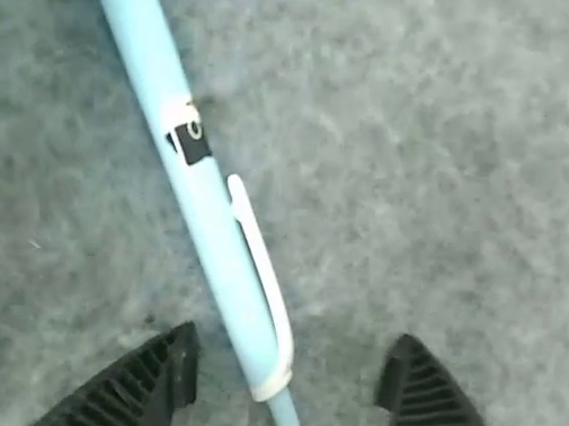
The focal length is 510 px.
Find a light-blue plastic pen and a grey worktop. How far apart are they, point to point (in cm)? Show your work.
Light-blue plastic pen: pixel (195, 180), depth ≈ 11.6 cm
Grey worktop: pixel (442, 124), depth ≈ 13.3 cm
Offset across the image ≈ 6.6 cm
Depth offset = 13.3 - 11.6 = 1.7 cm
Distance = sqrt(offset across the image^2 + depth offset^2) = sqrt(6.6^2 + 1.7^2) = 6.8 cm
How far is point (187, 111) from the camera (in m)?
0.115
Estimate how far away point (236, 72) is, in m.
0.124
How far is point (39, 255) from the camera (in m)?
0.121
